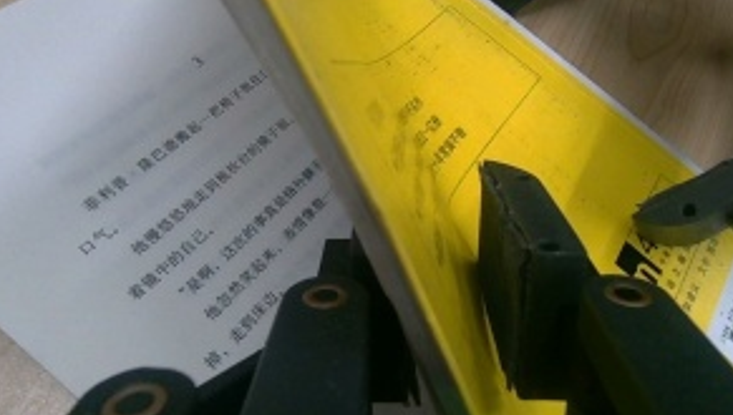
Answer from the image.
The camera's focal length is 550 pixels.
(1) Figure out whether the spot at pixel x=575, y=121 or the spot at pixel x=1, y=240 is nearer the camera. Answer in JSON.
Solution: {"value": "spot at pixel x=1, y=240"}
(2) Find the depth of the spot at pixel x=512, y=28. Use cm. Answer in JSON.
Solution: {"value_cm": 17.4}
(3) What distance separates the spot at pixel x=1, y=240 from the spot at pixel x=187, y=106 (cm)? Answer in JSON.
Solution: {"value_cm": 5.1}
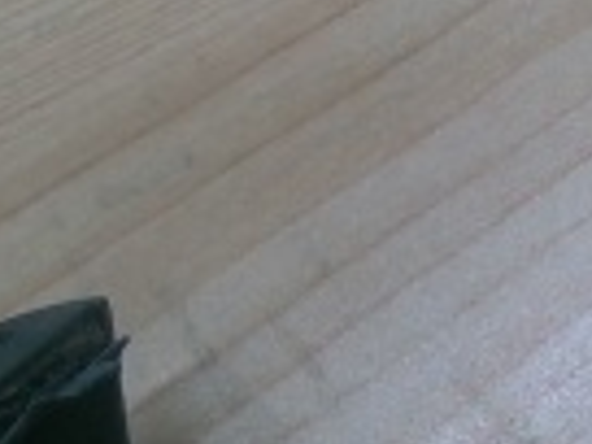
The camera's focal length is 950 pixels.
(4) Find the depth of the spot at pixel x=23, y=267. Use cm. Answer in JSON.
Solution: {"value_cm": 11.8}
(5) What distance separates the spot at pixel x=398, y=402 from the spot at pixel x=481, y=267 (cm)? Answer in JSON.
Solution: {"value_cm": 1.8}
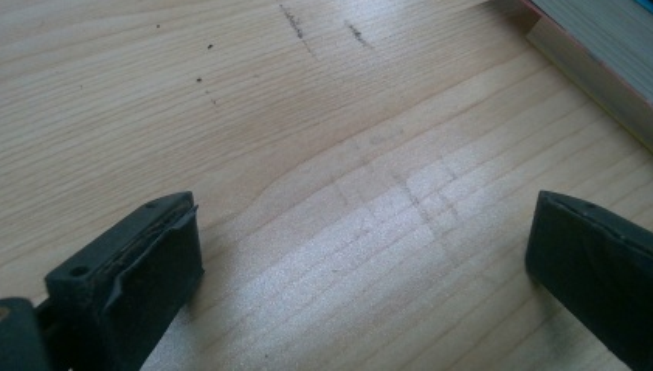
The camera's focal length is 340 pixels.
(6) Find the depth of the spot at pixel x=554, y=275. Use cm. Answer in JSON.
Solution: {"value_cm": 7.7}
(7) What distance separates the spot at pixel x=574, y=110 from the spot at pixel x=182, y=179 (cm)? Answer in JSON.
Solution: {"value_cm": 13.9}
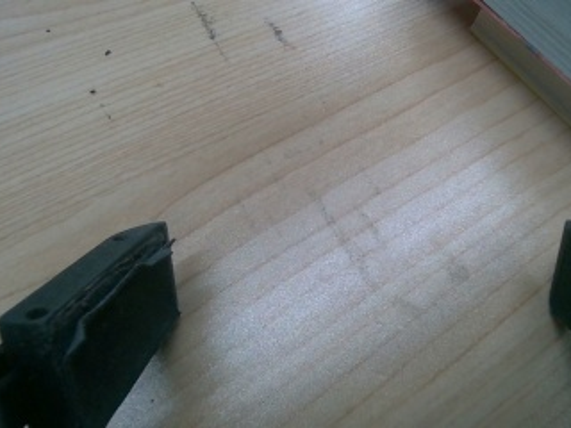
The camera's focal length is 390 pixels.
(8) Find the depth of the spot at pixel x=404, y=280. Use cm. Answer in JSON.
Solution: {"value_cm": 9.7}
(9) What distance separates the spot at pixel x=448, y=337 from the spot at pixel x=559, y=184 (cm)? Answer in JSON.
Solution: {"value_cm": 5.7}
